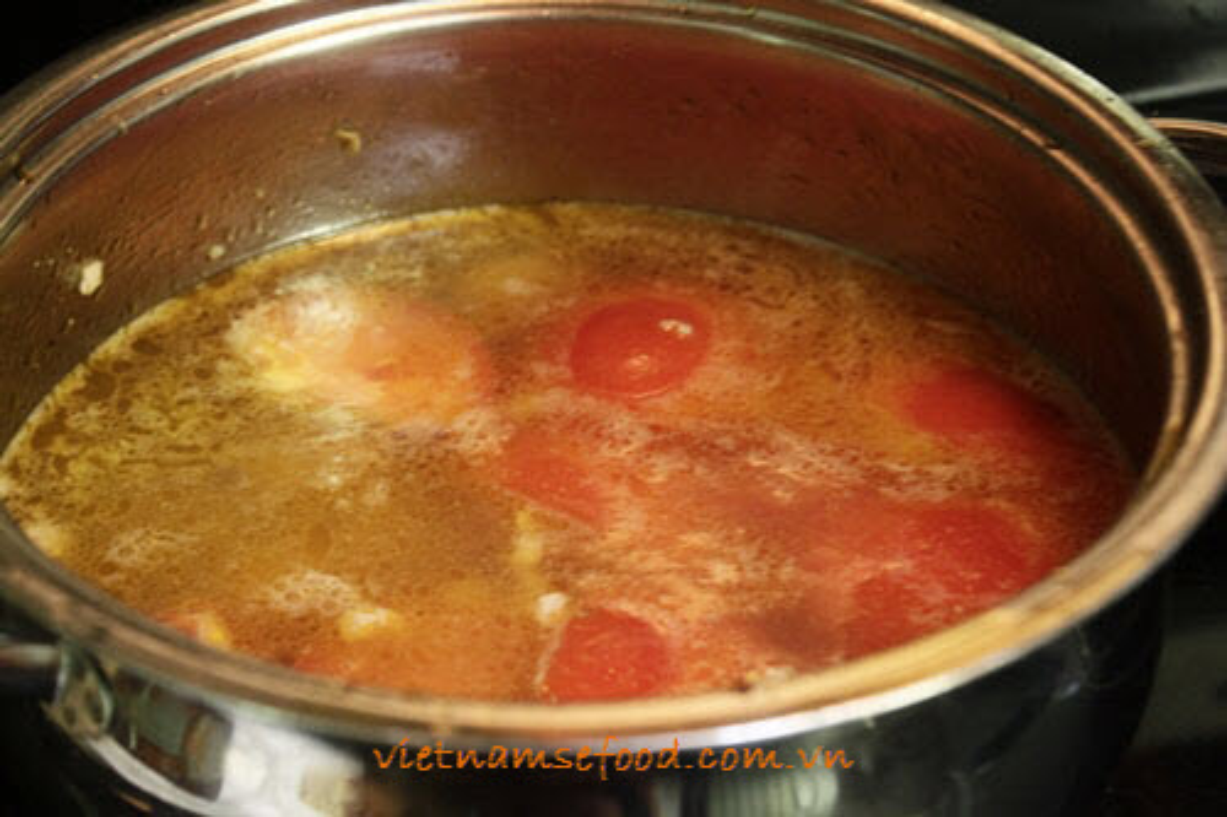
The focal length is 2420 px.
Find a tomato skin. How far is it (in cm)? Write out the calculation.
Location: (639, 347)
Opposite edges: (570, 366), (710, 327)
Size in the image = sqrt((710 - 570)^2 + (366 - 327)^2) = 145 px
Physical size: about 3.1 cm
Depth = focal length * physical size / size in the image = 2420 * 3.1 / 145 = 51.7 cm
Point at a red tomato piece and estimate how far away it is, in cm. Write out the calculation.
Location: (938, 570)
Opposite edges: (847, 626), (1024, 533)
Size in the image = sqrt((1024 - 847)^2 + (626 - 533)^2) = 200 px
Physical size: about 3.8 cm
Depth = focal length * physical size / size in the image = 2420 * 3.8 / 200 = 46.0 cm
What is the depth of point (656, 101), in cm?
55.2
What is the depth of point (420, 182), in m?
0.564
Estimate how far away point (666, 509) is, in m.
0.479
